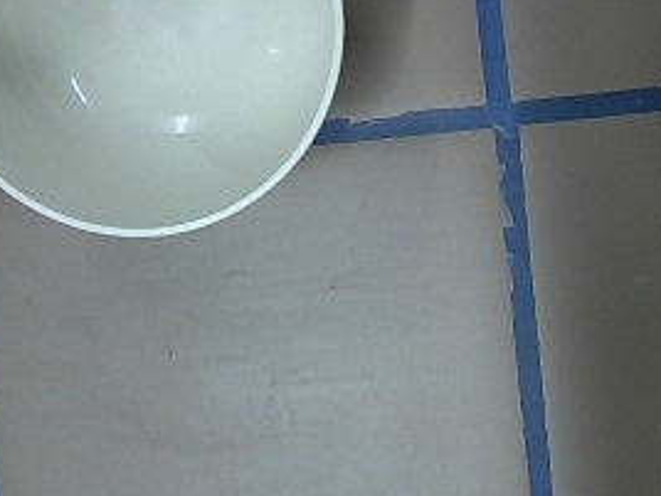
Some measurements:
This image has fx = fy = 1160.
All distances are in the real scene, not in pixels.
Give an estimate of the distance between the spot at pixel 168,307 and the spot at pixel 319,442. A rough figure will do.
Answer: Roughly 89mm.
Not the pixel distance, the real one: how far is the spot at pixel 262,403 from the spot at pixel 297,489? A rough figure will do.
Answer: Close to 43mm.
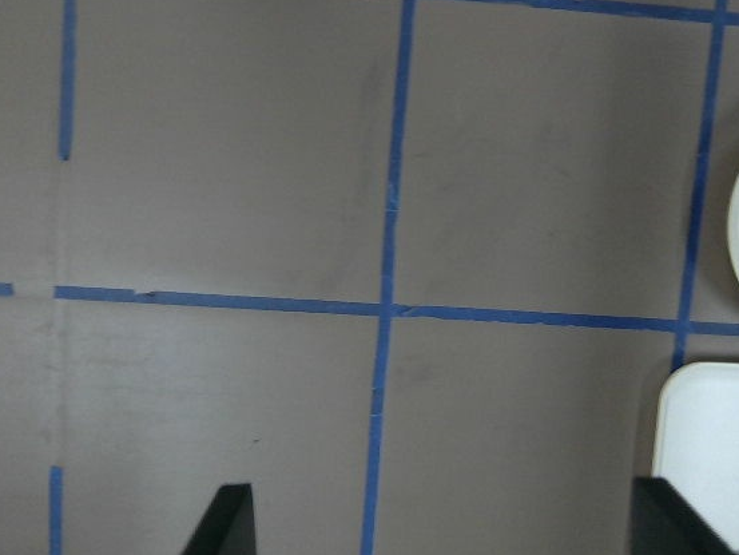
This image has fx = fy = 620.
Give an estimate of the distance between the spot at pixel 642,421 and the spot at pixel 726,446. A rough figure will do.
Answer: Roughly 73mm.
Not the pixel distance, the real one: how far is the spot at pixel 118,249 from the spot at pixel 302,290? A rough figure will do.
Answer: Close to 141mm.
